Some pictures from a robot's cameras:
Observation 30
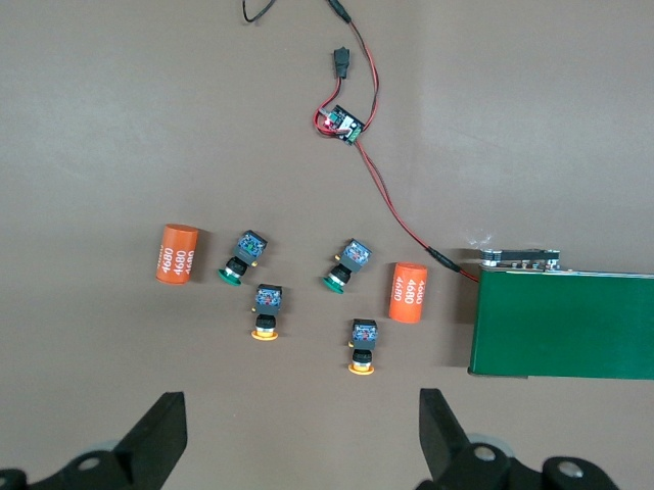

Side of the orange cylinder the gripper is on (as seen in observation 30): right
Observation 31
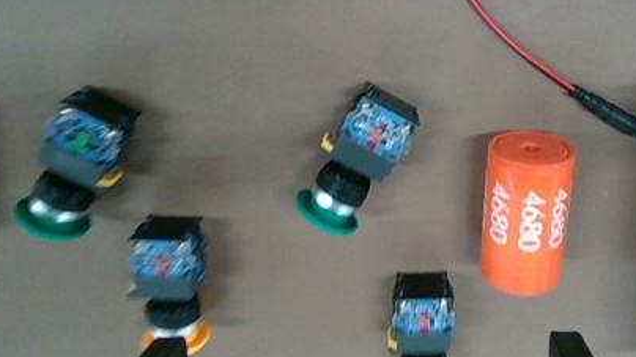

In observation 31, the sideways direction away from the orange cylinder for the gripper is left.
